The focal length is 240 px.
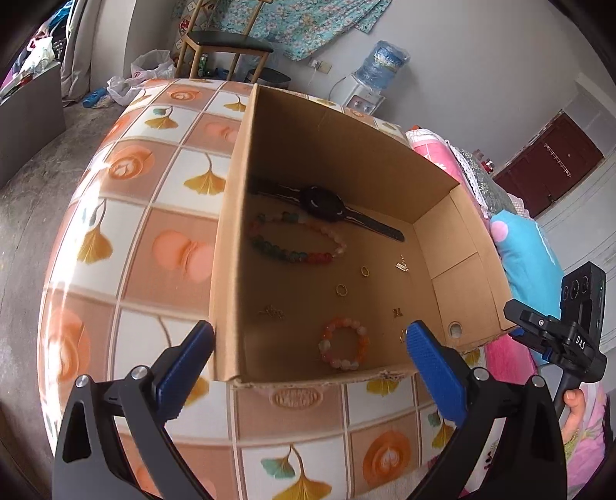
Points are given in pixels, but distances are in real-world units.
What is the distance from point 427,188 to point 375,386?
25.4cm

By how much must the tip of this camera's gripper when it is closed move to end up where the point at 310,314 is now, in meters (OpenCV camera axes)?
(0.003, 0.014, 0.079)

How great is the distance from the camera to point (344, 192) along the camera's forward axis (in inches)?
11.14

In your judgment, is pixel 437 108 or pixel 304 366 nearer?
pixel 304 366

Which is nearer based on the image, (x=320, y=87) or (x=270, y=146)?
(x=270, y=146)

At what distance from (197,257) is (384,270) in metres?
0.204

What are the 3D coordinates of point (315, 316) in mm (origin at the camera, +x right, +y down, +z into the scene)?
(7, 52, 211)

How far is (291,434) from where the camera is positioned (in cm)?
14.9

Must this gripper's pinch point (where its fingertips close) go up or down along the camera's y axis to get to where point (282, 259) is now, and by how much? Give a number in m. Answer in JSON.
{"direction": "up", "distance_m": 0.034}

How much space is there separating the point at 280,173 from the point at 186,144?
0.126 metres

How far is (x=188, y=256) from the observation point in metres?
0.183

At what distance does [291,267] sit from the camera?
224 millimetres

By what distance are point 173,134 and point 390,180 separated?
28.4cm

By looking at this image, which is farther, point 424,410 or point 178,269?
point 424,410

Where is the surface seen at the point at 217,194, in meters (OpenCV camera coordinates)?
(-0.094, -0.067, 0.226)

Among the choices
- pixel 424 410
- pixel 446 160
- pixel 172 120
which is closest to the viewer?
pixel 424 410

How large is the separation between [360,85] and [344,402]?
1.734m

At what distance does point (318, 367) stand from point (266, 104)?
242 millimetres

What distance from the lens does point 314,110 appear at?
0.639 feet

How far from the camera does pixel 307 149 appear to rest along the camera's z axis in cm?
23.0

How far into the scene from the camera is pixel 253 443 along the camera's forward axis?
13.4cm

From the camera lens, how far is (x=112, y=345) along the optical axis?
0.121m

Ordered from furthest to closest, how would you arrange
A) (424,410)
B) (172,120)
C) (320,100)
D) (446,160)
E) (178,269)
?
(446,160), (320,100), (172,120), (424,410), (178,269)

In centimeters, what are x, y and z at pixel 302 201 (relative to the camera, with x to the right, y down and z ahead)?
(-0.7, -6.5, 26.1)

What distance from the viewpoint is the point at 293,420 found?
0.157m

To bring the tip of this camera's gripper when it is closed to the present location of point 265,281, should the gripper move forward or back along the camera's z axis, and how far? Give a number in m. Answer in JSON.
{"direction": "forward", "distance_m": 0.075}

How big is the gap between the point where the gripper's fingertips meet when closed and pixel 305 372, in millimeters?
79
